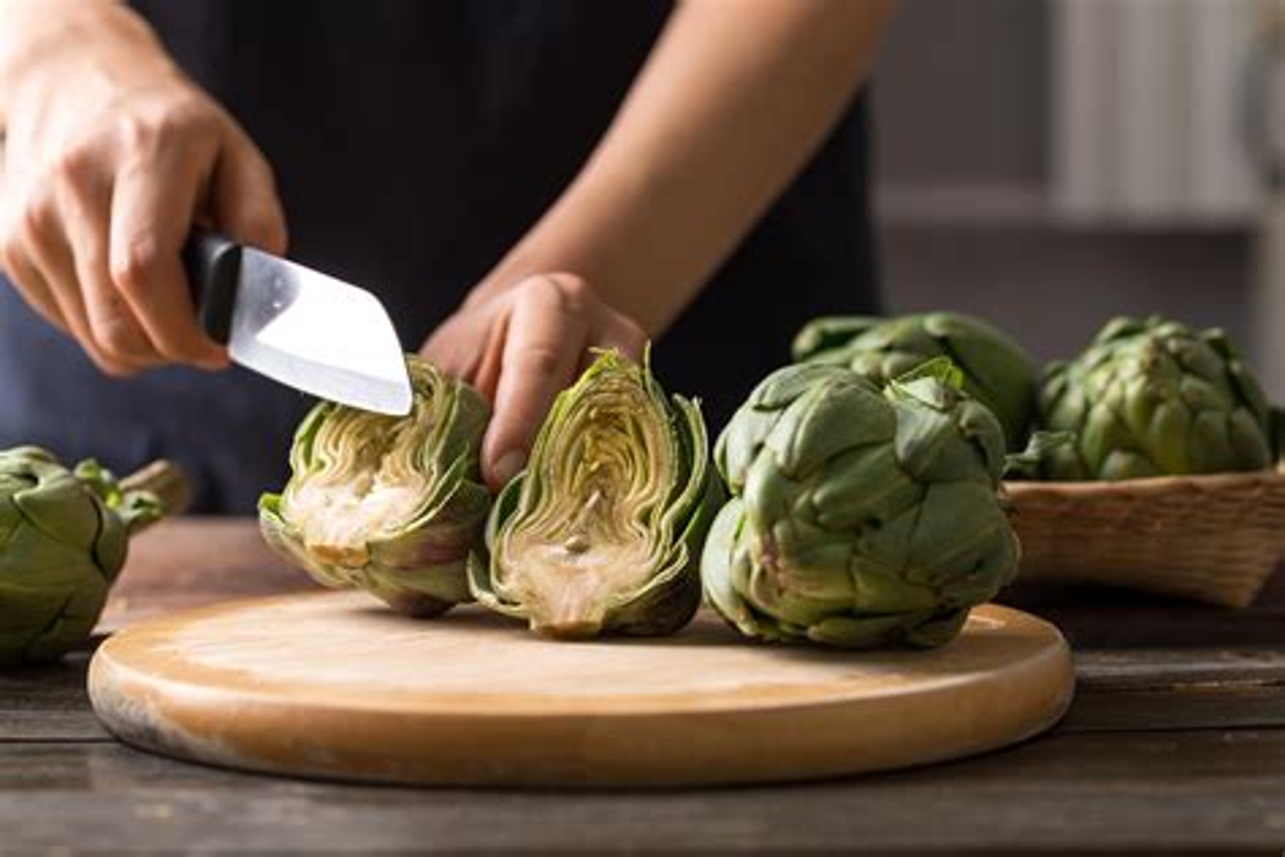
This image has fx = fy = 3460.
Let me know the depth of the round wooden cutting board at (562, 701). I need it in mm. Around 997 mm
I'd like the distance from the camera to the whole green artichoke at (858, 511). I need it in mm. Around 1045 mm
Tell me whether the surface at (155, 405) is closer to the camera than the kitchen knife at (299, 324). No
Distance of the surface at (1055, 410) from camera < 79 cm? No
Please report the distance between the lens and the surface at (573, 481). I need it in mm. Around 1144 mm
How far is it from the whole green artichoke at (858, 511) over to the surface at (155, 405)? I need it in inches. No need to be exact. Around 27 in
